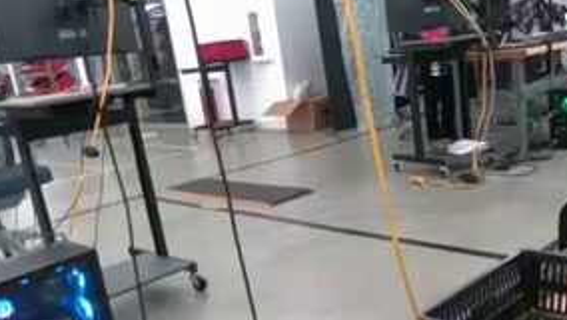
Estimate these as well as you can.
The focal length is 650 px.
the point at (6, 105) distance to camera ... 256 centimeters
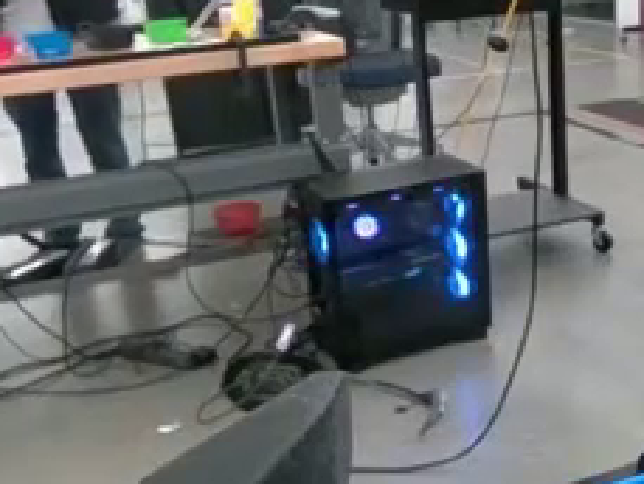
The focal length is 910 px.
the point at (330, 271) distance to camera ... 216 centimeters
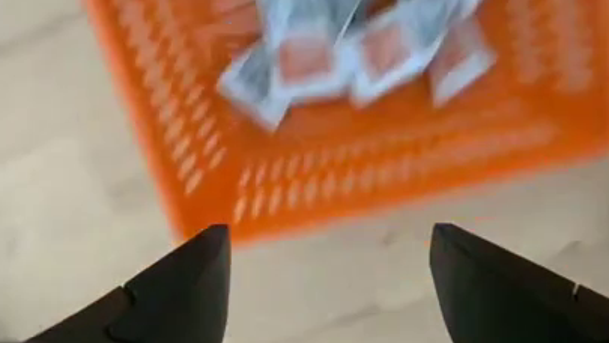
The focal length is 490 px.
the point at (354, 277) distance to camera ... 23 centimeters
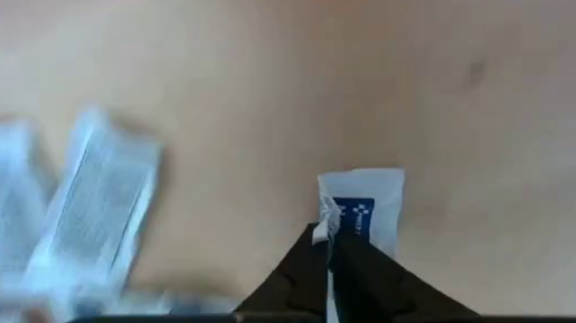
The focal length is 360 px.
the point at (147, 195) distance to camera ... 11 centimeters
